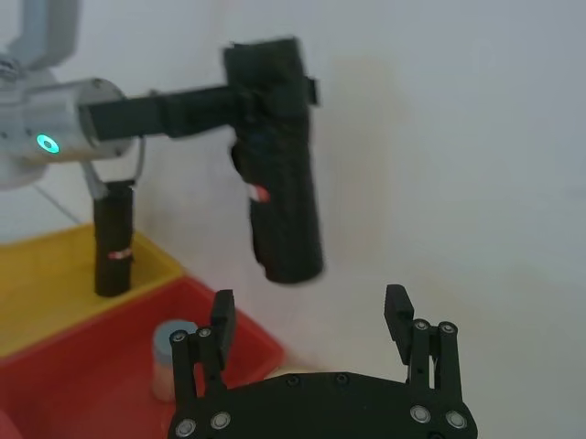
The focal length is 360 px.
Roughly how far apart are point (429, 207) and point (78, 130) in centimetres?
26.8

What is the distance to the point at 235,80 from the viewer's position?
20.2cm

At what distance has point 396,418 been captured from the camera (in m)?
0.098

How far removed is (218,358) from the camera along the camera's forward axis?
5.36 inches

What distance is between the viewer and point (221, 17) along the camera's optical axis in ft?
1.195

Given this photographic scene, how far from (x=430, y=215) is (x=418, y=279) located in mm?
59

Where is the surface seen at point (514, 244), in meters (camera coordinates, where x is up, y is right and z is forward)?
(-0.019, 0.165, 0.268)

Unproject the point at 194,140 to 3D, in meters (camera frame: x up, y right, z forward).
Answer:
(0.095, -0.120, 0.429)

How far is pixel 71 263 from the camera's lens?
0.509 metres

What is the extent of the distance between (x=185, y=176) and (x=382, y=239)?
26.0cm

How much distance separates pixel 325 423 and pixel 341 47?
0.971ft

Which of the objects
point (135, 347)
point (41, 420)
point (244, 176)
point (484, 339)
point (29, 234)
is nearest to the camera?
point (244, 176)

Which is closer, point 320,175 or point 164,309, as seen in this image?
point 320,175

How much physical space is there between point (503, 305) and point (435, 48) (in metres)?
0.207

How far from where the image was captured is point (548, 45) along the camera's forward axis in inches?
9.35

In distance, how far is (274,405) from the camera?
0.102m

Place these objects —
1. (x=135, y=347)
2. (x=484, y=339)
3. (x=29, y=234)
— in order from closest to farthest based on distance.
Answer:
(x=484, y=339) → (x=135, y=347) → (x=29, y=234)

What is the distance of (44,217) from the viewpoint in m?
0.572

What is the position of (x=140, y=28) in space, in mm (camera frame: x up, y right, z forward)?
(229, -184, 426)

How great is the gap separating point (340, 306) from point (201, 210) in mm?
208

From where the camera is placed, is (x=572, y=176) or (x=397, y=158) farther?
(x=397, y=158)

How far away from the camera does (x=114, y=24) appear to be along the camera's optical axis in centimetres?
44.7
